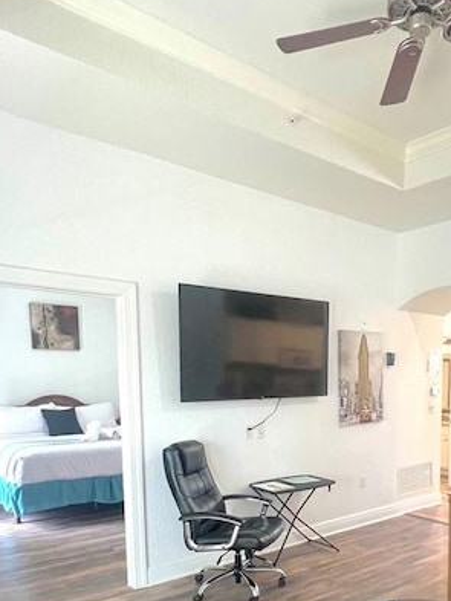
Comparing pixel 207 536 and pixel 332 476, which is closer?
pixel 207 536

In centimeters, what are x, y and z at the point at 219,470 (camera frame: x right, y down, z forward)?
(-5, 137, 421)

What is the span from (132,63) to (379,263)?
2.99 metres

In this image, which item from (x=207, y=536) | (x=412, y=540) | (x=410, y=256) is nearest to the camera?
(x=207, y=536)

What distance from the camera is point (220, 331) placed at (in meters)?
4.18

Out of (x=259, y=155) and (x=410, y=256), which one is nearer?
(x=259, y=155)

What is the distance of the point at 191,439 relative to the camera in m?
4.08

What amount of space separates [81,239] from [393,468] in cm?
363

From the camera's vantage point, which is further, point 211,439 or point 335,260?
point 335,260

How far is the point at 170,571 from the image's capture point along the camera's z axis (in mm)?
3788

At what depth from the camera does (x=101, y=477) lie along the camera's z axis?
5739mm

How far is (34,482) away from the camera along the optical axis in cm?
549

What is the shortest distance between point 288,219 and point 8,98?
6.94ft

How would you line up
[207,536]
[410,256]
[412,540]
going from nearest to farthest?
[207,536]
[412,540]
[410,256]

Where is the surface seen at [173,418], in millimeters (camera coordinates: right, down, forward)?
(-375, 899, 4061)

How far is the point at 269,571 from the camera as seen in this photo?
3.79 m

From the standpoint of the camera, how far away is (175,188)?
4265mm

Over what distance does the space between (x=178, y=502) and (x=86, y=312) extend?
508 centimetres

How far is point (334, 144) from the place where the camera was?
4.01m

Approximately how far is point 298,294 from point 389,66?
1.94m

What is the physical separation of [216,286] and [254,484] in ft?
5.20

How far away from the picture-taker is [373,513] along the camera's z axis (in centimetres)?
500

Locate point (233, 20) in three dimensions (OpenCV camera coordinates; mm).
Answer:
(89, -1327, 3169)
